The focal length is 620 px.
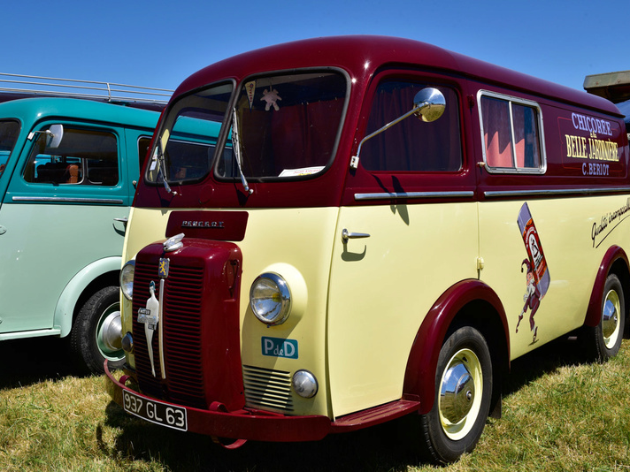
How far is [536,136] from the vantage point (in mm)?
4547

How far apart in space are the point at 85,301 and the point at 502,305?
11.6 ft

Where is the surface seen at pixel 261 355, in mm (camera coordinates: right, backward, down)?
(-266, -3092, 595)

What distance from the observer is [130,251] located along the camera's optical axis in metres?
3.90

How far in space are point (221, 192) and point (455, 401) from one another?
177 centimetres

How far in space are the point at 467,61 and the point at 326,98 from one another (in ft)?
3.65

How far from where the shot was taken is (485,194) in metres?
3.85

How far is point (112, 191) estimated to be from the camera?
562 centimetres

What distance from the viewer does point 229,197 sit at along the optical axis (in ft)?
11.2

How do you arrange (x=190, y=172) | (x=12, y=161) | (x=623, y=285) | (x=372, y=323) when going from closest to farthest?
(x=372, y=323)
(x=190, y=172)
(x=12, y=161)
(x=623, y=285)

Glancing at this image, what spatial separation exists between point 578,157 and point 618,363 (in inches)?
72.7

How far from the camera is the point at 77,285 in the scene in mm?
5232

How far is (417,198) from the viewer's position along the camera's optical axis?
3.38 meters

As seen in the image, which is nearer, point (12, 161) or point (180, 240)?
point (180, 240)

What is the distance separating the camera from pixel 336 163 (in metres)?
3.09

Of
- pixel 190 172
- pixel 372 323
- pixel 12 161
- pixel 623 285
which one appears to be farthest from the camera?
pixel 623 285

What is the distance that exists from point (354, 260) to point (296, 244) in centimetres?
29

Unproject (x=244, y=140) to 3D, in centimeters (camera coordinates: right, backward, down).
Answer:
(-40, -353, -54)

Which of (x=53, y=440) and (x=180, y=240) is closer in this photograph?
(x=180, y=240)

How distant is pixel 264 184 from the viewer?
10.8ft

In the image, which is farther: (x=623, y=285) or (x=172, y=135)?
(x=623, y=285)

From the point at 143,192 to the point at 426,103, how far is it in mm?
1951

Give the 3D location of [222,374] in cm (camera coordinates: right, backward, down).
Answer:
(-46, -310, 69)
